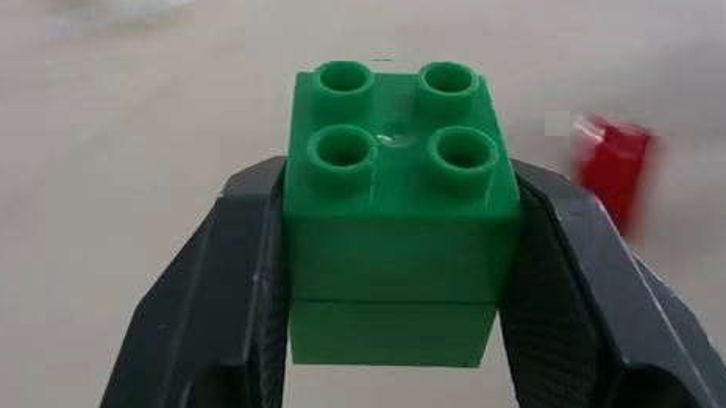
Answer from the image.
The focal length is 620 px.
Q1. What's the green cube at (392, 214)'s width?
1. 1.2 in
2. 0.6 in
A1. 1.

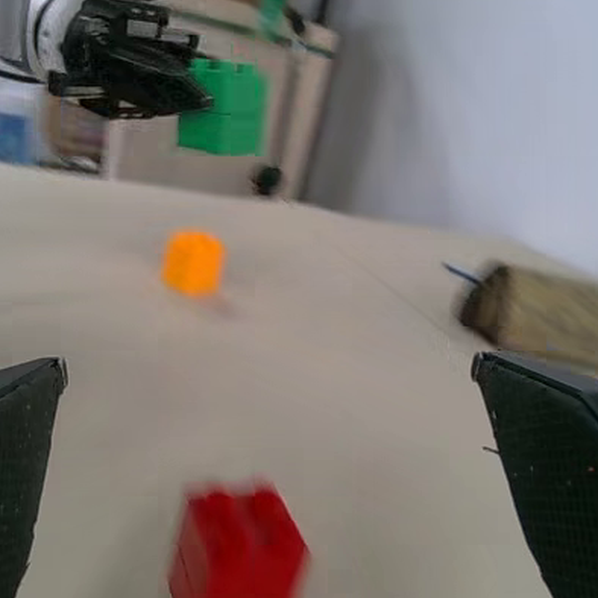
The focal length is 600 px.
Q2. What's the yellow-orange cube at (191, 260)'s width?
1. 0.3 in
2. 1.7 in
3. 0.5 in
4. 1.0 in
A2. 2.

